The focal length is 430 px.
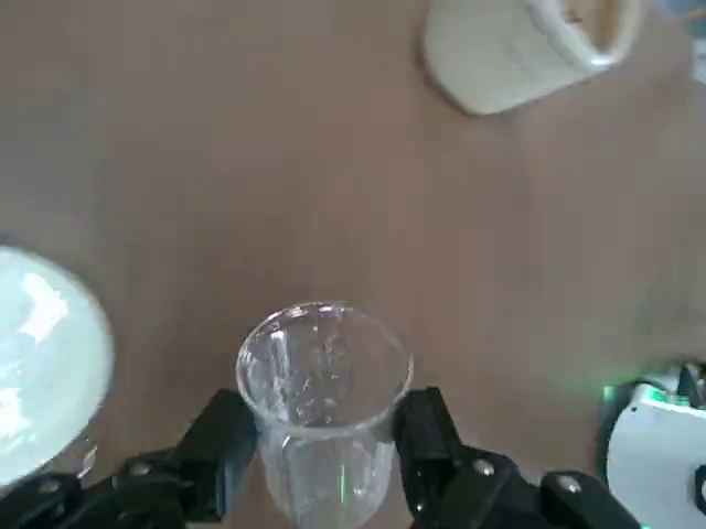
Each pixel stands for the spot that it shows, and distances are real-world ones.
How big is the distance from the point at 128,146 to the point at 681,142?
0.759 metres

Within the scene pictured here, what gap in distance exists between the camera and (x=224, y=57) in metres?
0.318

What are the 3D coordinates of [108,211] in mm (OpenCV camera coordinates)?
(-162, -38, 277)

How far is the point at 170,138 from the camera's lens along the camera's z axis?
0.975ft

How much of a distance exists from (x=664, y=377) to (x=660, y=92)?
41.9cm

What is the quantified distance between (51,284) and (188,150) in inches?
5.06

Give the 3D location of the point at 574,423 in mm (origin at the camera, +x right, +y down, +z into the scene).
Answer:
(252, 180, 491)

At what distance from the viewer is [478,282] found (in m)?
0.429

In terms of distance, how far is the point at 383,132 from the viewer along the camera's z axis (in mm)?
384

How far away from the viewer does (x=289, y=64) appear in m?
0.344

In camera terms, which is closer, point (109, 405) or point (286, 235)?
point (109, 405)

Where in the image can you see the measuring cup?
(324, 408)

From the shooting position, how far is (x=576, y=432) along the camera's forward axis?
0.491 m

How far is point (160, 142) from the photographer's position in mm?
294

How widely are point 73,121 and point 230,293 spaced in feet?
0.488

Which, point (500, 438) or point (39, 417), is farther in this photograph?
point (500, 438)

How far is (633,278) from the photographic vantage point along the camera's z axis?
1.861 ft

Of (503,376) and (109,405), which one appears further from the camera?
(503,376)
